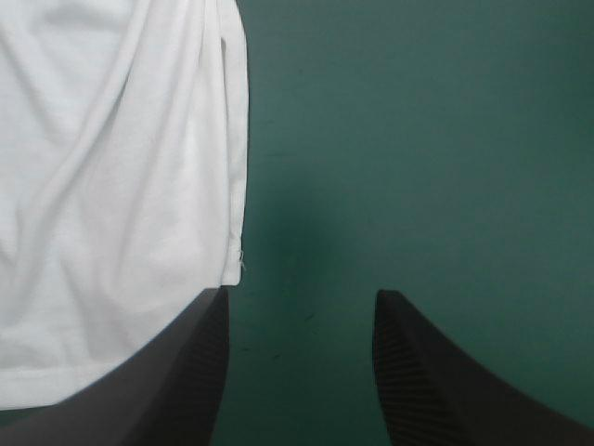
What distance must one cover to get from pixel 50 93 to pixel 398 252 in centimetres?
23.6

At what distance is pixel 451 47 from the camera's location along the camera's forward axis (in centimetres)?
29.3

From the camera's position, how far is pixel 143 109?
280mm

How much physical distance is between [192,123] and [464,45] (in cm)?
17.8

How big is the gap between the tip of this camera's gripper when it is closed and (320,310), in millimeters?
170

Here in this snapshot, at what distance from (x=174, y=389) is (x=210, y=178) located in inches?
8.36

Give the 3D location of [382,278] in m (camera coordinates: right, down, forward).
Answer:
(0.055, 0.048, 0.289)

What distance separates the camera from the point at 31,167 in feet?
0.918

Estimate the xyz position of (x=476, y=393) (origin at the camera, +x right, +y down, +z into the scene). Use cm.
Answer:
(2.9, 3.1, 7.4)

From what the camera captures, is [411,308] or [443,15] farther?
[443,15]

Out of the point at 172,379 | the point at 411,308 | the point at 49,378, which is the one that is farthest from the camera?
the point at 49,378

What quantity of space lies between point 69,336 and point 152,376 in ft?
0.774

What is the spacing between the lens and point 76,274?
0.278 meters

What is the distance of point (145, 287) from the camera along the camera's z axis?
0.913 feet

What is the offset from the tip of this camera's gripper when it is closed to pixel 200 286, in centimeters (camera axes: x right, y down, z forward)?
(-5.9, 1.9, 15.5)

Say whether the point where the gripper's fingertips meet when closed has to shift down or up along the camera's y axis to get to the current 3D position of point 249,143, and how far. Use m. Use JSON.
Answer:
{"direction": "up", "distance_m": 0.069}

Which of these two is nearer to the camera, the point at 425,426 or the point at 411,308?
the point at 425,426

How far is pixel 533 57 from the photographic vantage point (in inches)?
11.57

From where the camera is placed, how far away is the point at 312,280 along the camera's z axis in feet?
0.945

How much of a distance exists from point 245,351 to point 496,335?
157 millimetres

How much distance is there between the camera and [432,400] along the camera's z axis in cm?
7.6

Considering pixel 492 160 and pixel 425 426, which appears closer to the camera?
pixel 425 426

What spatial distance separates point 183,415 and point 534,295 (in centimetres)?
27.0

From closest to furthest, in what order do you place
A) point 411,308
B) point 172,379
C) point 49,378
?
point 172,379 < point 411,308 < point 49,378

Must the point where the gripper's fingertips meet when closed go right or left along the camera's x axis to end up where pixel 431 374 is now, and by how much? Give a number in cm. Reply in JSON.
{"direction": "right", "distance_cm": 2.2}

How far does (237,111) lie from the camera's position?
0.285 m

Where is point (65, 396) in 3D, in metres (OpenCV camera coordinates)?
(-0.137, 0.116, 0.275)
